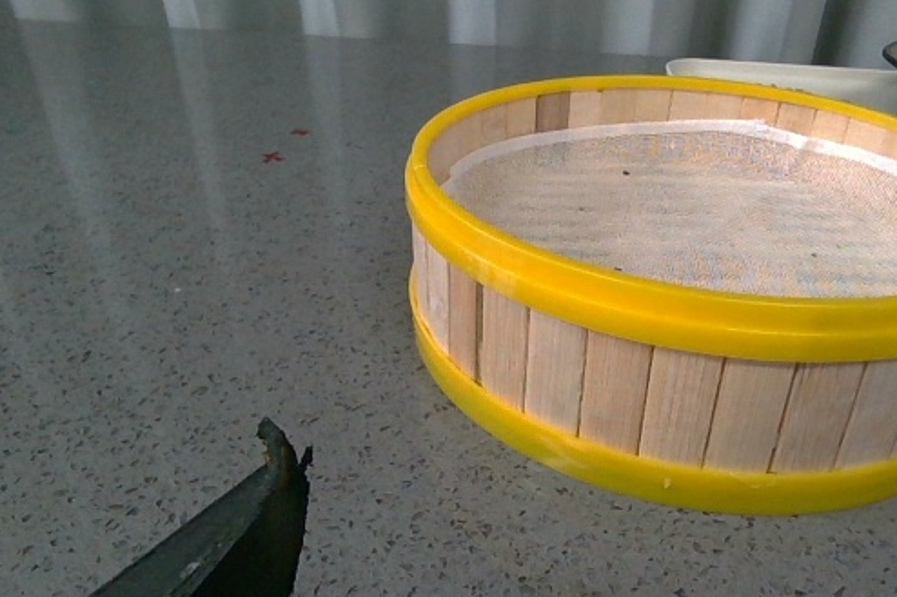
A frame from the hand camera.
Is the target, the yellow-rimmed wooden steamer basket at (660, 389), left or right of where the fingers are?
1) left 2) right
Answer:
2)
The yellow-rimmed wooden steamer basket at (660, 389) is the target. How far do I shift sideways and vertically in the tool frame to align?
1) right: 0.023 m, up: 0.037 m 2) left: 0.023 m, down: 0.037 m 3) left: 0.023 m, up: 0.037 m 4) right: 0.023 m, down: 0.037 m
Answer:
4)
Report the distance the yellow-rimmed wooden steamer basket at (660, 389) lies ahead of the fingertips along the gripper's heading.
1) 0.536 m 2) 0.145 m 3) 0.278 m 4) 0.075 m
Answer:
4)
